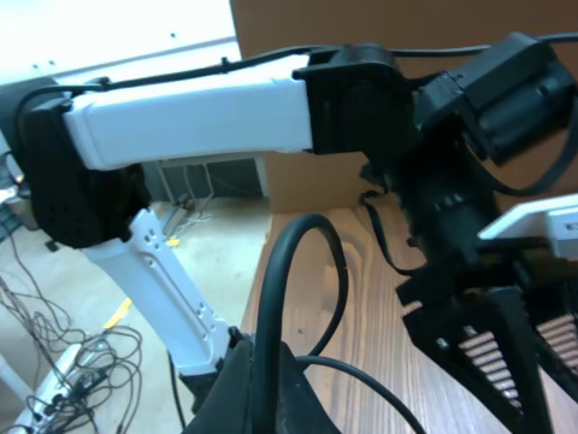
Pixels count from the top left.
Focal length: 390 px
| the spot at (257, 176) z distance from camera | 2581 millimeters |
| depth at the spot at (464, 144) | 273 millimeters |
| the spot at (387, 382)/the spot at (294, 406) closer to camera | the spot at (294, 406) |
| the spot at (189, 282) camera distance | 410 millimeters |
| Euclidean the spot at (86, 382)–the spot at (414, 277) | 1765 millimeters |
| depth at the spot at (86, 382) | 1586 millimeters |
